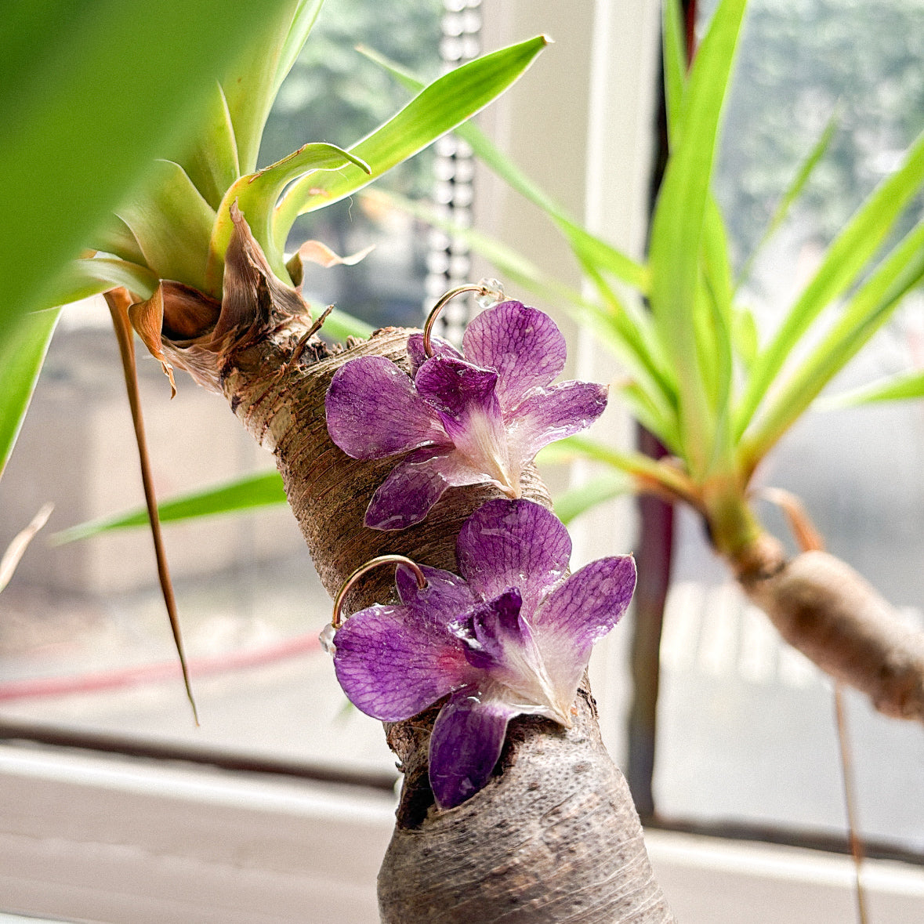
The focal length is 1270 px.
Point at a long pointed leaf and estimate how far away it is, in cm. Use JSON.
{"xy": [534, 192], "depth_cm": 38.6}
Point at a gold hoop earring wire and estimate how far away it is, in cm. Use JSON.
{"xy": [362, 571], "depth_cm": 20.9}
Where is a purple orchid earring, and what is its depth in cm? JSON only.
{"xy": [480, 639], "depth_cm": 21.4}
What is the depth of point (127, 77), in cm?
13.1
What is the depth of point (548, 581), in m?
0.227
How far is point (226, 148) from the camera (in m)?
0.253
